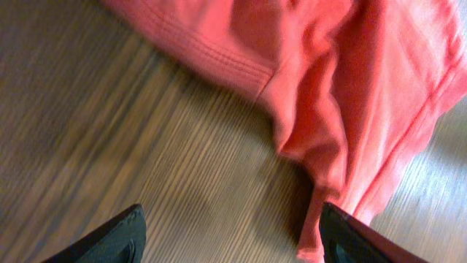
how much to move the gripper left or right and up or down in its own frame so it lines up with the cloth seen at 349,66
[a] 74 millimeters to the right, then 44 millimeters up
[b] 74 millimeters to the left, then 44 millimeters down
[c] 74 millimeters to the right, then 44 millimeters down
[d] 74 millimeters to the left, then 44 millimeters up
[a]
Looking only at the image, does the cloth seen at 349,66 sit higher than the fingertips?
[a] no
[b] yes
[b]
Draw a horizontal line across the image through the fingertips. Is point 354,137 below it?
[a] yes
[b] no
[b]
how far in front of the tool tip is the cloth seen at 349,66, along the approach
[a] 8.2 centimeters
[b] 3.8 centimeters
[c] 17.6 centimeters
[a]
